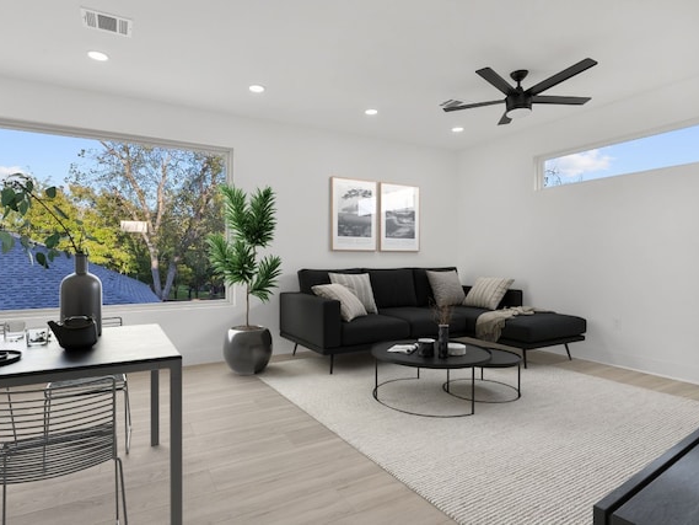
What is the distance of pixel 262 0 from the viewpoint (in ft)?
8.31

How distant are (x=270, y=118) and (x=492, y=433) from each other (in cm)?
371

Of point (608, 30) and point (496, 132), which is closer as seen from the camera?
point (608, 30)

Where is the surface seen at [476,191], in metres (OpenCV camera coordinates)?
(1.72, -0.97, 5.96)

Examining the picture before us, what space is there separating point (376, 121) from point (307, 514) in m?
3.98

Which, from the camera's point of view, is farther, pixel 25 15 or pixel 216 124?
pixel 216 124

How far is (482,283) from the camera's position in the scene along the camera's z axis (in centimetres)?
525

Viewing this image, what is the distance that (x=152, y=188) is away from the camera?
4.27 m

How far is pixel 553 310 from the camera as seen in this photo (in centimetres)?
492

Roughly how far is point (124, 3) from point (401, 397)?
3189 millimetres

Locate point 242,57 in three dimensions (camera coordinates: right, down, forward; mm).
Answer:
(-806, -1542, 3231)

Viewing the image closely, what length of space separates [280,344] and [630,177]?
3924 mm

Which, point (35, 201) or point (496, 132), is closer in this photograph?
point (35, 201)

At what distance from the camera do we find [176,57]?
3.20 meters

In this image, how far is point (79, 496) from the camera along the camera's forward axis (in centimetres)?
193

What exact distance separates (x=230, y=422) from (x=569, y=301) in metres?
3.77

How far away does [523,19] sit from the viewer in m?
2.75

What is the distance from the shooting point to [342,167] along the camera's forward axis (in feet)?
17.1

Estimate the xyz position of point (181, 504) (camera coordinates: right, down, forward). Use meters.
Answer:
(-0.62, 0.89, 1.58)

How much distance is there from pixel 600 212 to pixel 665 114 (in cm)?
101

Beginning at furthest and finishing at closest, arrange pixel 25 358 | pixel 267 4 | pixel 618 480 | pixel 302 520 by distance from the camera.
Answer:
1. pixel 267 4
2. pixel 618 480
3. pixel 302 520
4. pixel 25 358

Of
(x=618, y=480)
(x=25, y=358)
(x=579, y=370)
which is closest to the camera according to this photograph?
(x=25, y=358)

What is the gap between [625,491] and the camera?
63 centimetres
